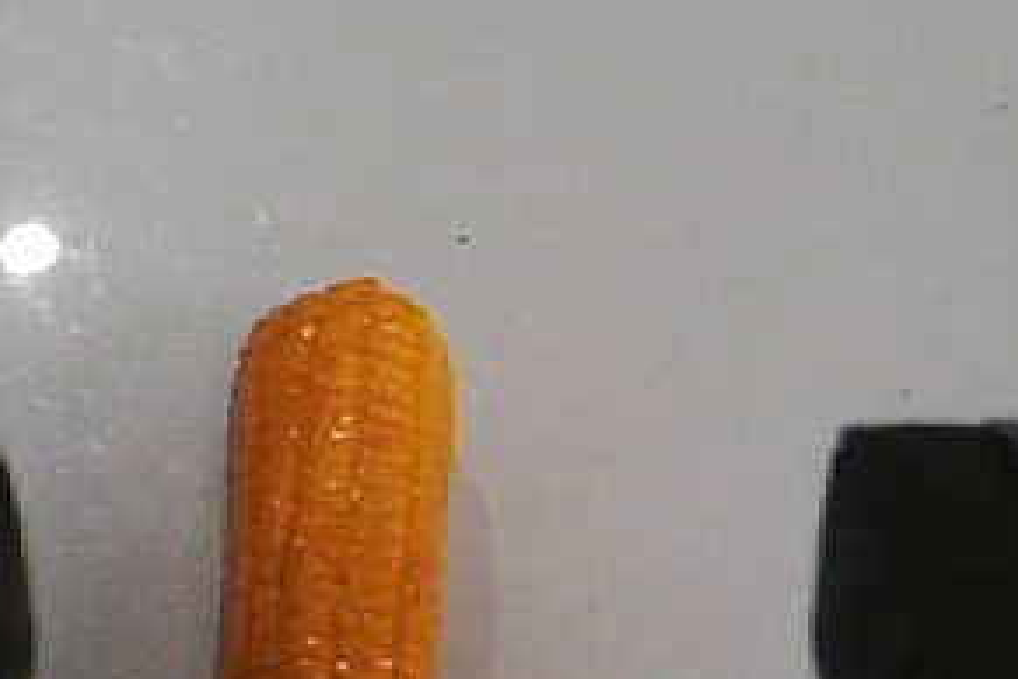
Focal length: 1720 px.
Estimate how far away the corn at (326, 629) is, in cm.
30.7
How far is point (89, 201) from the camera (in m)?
0.398
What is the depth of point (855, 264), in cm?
39.1
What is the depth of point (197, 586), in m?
0.347
